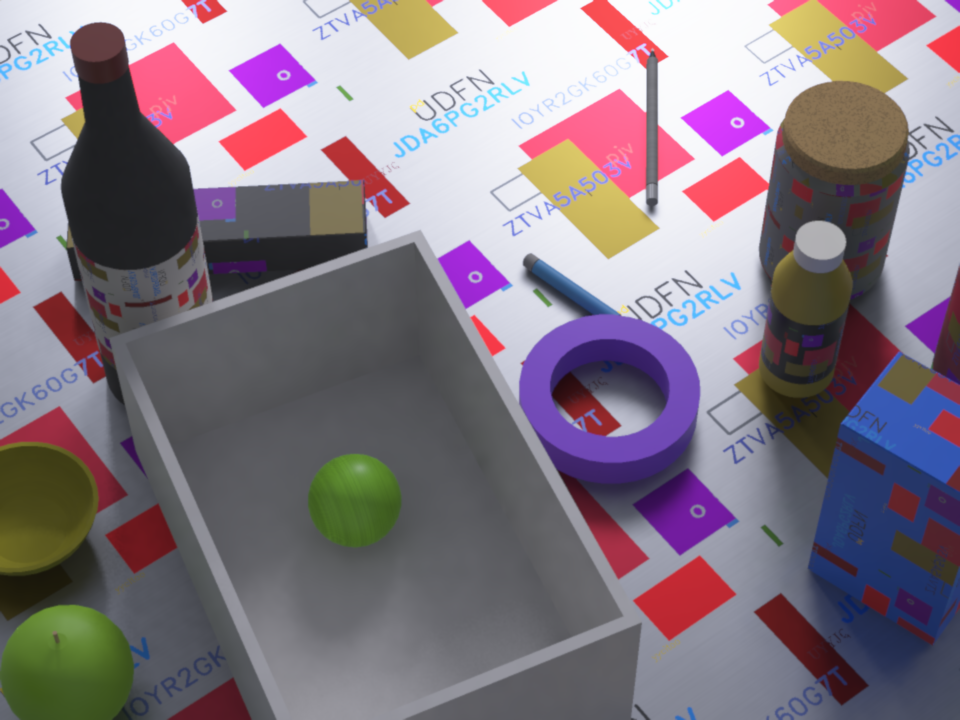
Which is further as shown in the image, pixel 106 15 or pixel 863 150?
pixel 106 15

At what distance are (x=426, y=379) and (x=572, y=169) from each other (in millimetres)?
207

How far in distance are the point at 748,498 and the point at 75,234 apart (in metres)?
0.443

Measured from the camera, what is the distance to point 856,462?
122.4cm

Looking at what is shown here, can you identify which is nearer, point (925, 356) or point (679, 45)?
point (925, 356)

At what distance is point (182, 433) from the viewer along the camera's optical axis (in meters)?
1.382

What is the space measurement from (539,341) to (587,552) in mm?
236

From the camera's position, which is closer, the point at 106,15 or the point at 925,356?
the point at 925,356

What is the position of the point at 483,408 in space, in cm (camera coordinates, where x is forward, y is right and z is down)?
(131.5, 0.2, 2.9)

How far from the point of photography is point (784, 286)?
1.340 metres

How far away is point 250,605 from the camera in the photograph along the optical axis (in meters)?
1.318

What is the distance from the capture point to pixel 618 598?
1186 millimetres

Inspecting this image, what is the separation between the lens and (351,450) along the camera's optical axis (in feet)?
4.541

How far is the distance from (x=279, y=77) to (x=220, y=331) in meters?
0.319

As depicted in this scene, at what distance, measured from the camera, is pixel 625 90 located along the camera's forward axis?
156.9 centimetres

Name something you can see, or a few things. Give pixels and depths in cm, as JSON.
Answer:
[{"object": "bottle", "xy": [806, 313], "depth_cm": 133.9}, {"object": "pen", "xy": [567, 286], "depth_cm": 145.2}]

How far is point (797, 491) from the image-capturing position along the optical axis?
4.489 feet

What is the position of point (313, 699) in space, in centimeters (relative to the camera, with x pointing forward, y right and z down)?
(128.1, -9.7, 19.9)
